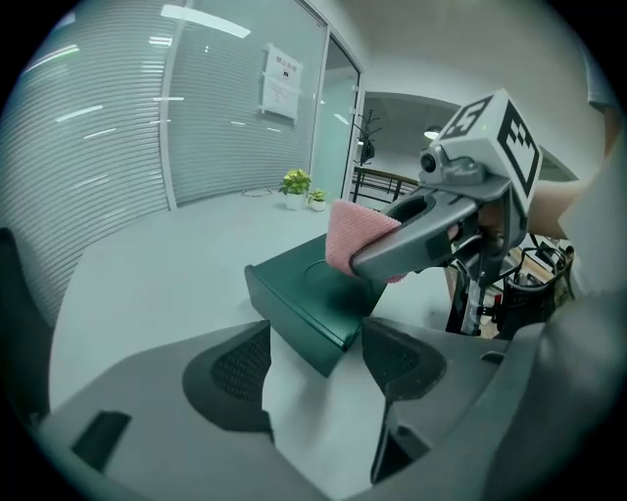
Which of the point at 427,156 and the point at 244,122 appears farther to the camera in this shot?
the point at 244,122

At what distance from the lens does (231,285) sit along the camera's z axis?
0.226 meters

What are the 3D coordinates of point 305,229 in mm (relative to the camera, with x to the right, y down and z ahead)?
(-24, -58, 432)

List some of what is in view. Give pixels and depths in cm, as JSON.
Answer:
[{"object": "box", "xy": [306, 293], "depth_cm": 14.8}]

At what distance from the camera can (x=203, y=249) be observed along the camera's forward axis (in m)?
0.298

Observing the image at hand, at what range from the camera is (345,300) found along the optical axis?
0.144 metres

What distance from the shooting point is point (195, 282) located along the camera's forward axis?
0.216 metres

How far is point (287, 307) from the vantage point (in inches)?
5.00

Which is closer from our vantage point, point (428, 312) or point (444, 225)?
point (444, 225)

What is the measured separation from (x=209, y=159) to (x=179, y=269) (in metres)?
0.630

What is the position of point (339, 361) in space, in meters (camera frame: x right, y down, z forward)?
(0.022, 0.096, 0.107)

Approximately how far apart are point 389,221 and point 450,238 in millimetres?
46

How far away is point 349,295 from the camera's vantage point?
0.151 metres

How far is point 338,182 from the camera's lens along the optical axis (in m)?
1.923

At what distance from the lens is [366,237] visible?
111mm

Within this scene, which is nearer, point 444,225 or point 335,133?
point 444,225

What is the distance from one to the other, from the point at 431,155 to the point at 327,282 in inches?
6.47

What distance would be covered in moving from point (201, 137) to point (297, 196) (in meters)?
0.552
